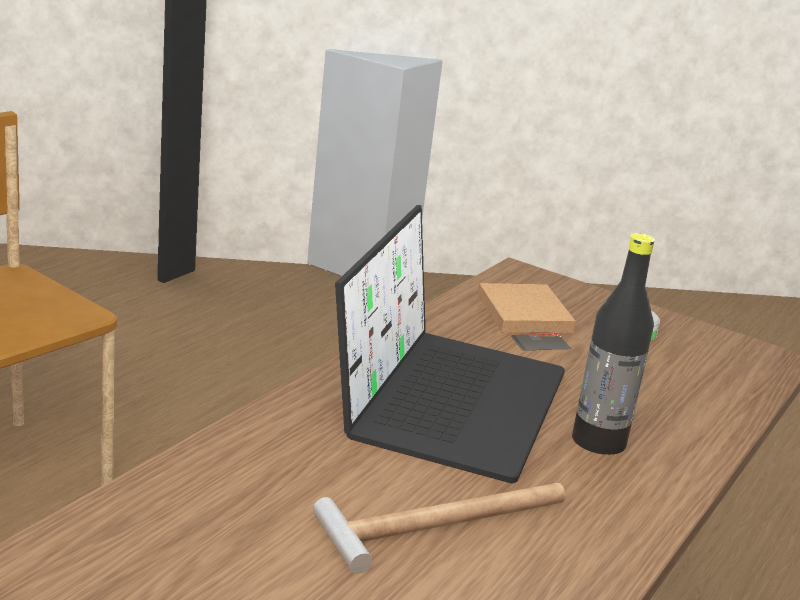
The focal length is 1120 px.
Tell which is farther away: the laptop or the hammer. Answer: In this photo, of the laptop and the hammer, the more distant one is the laptop.
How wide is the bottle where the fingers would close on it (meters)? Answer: Width-wise, the bottle comes in at 0.07 m.
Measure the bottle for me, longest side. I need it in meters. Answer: Tip to tip, the bottle measures about 0.31 m.
